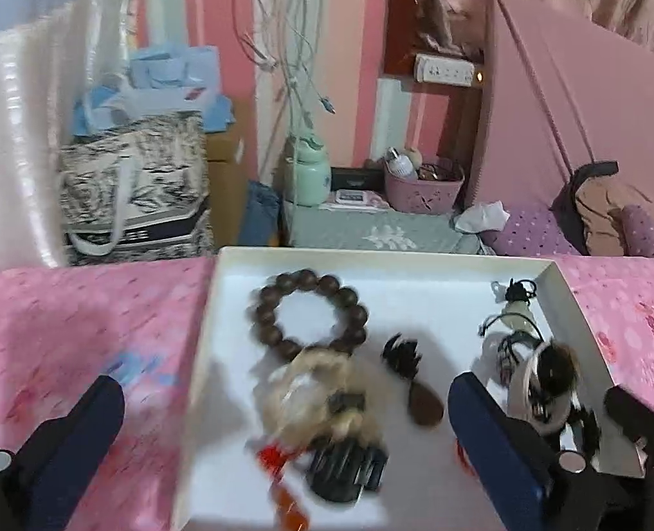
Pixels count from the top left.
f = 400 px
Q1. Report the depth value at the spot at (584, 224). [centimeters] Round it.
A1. around 87cm

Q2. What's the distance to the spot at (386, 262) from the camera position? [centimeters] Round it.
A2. around 35cm

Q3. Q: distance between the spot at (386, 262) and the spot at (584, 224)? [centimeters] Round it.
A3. around 81cm

